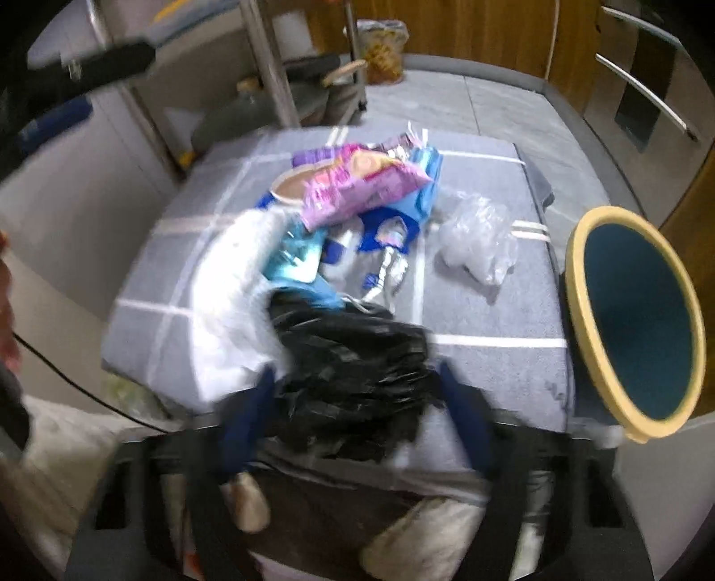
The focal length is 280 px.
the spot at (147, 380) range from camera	21 cm
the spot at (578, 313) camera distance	17 cm
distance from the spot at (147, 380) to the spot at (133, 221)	49 cm
